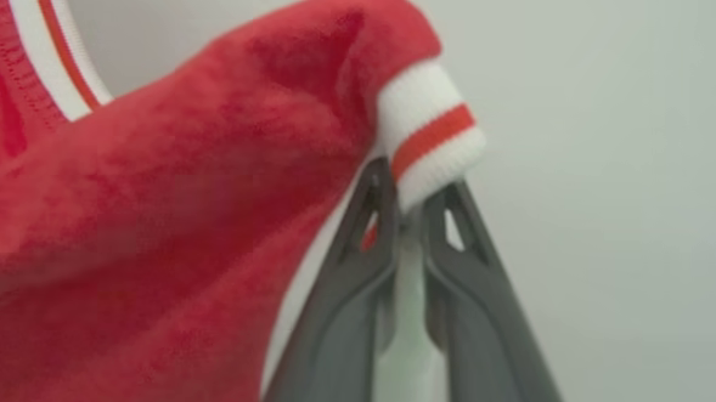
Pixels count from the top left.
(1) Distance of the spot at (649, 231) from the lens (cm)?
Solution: 27.0 centimetres
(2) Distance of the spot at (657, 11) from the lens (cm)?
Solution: 24.6 centimetres
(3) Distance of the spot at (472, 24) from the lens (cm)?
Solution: 26.4 centimetres
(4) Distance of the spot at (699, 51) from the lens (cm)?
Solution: 24.7 centimetres
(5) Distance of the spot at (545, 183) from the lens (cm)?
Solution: 27.8 centimetres
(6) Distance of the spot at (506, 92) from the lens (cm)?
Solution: 26.9 centimetres
